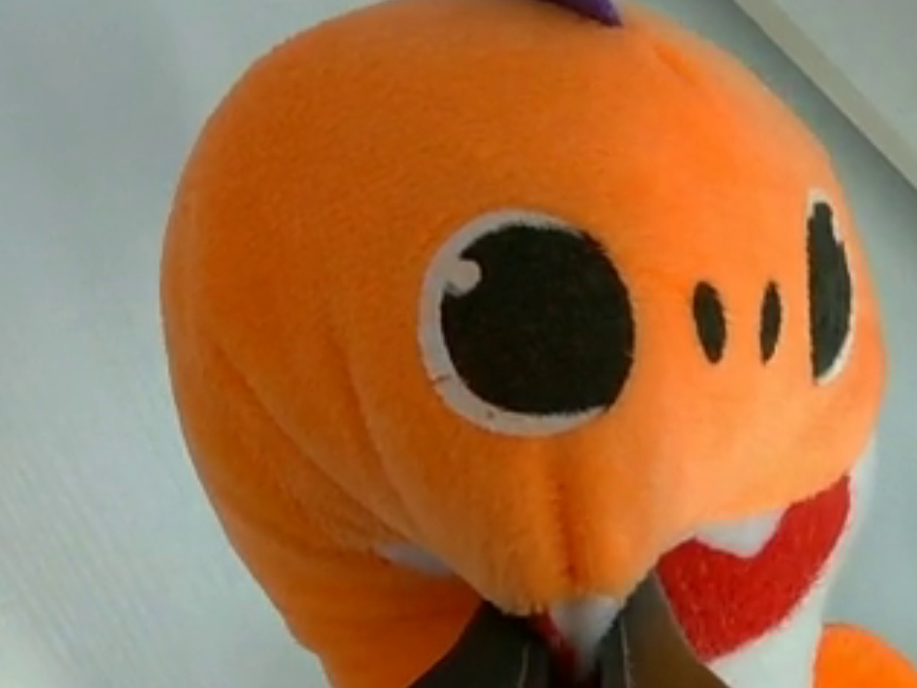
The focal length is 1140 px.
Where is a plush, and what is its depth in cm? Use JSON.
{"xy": [517, 306], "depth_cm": 11.2}
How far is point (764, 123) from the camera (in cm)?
12.9
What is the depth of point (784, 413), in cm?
13.1
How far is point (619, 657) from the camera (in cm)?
10.5
